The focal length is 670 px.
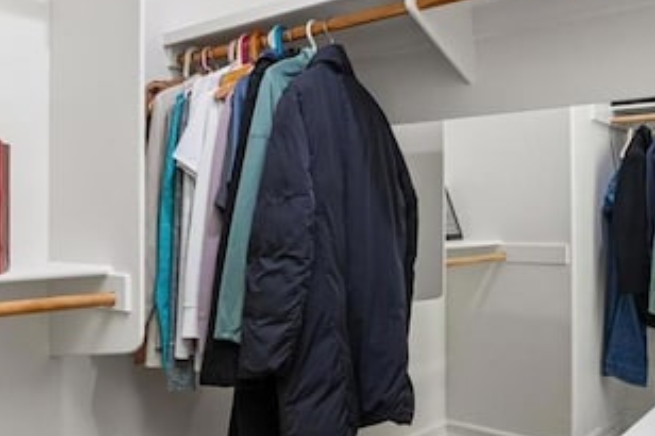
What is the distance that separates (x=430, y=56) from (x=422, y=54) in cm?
2

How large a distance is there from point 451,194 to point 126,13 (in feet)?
6.19

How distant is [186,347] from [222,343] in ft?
0.48

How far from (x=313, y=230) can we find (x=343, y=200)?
128 mm

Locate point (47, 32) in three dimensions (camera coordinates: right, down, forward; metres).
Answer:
(-0.74, -0.49, 1.68)

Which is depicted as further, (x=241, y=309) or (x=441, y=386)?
(x=441, y=386)

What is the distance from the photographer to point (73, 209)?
164cm

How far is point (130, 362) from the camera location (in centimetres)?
189

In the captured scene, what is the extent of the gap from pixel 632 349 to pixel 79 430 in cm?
221

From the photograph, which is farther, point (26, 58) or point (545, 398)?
point (545, 398)

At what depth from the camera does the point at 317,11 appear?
5.74 feet

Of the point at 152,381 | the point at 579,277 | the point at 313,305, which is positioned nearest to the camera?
the point at 313,305

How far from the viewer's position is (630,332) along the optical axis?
2.94m

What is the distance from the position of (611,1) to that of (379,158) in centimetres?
68

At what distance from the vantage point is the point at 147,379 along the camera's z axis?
6.36ft

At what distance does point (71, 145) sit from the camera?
5.38 feet

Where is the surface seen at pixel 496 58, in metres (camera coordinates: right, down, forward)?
(0.44, -0.43, 1.93)

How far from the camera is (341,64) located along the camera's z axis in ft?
5.38

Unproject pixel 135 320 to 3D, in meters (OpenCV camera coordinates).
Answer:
(-0.46, 0.24, 1.53)

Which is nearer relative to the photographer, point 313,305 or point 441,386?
point 313,305

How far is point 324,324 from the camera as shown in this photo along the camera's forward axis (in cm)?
143

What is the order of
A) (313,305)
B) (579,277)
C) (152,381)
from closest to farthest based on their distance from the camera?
(313,305) → (152,381) → (579,277)

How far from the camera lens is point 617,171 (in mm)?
2909
